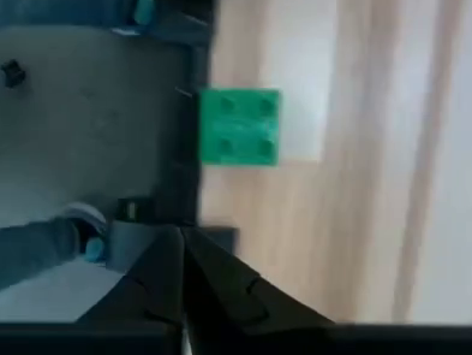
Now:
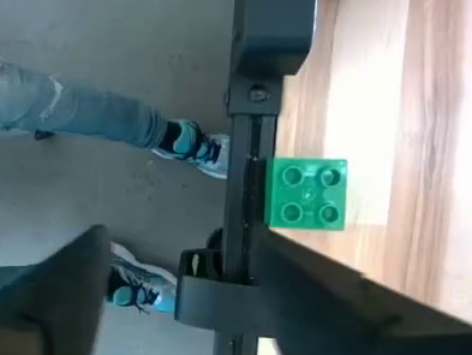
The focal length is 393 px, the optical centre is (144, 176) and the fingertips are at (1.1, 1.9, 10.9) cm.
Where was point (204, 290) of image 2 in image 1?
[136, 233]
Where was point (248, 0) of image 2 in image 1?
out of view
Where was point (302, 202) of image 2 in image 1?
[234, 135]
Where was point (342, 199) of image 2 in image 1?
[276, 131]
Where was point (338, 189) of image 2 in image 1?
[271, 121]
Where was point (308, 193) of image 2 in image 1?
[240, 125]
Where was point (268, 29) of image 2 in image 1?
out of view
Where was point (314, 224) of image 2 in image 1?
[247, 159]
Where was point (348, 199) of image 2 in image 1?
[282, 131]
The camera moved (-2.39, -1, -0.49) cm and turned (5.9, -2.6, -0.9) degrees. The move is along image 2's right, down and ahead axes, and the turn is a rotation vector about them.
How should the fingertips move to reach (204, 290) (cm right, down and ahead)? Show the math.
Same point in image 1: (136, 233)
Lens distortion: small
Without the rotation = (136, 233) rotated by (-5.9, 2.6, 0.9) degrees = (153, 275)
Parallax in x = 153 - 204 = -51 px
Pixels from centre = 153 - 144 = 9 px
Depth = (focal length * move right - pixels from centre * move ahead) / parallax = (393 * (-2.39) - 9 * (-0.49)) / (-51) = (-939.27 - (-4.41)) / (-51) = -934.86 / (-51) = 18.3 cm
Right of the camera = (x - centre x) * depth / focal length = (204 - 144) * 18.3 / 393 = 2.8 cm
Down from the camera = (y - centre y) * depth / focal length = (290 - 176) * 18.3 / 393 = 5.3 cm
From the fingertips = (right, down, depth) - fingertips = (2.8, 5.3, 18.3) - (1.1, 1.9, 10.9) = (1.7, 3.4, 7.4) cm
Between the fingers? no
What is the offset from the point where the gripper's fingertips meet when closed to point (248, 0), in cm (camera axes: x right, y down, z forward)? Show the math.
Same point in image 1: out of view, so can't triangulate
Estimated depth ~ 13.8 cm
Right of the camera = (x - centre x) * depth / focal length = (248 - 144) * 13.8 / 393 = 3.7 cm
Down from the camera = (y - centre y) * depth / focal length = (0 - 176) * 13.8 / 393 = -6.2 cm
From the fingertips = (right, down, depth) - fingertips = (3.7, -6.2, 13.8) - (1.1, 1.9, 10.9) = (2.6, -8.1, 2.9) cm
Between the fingers? no
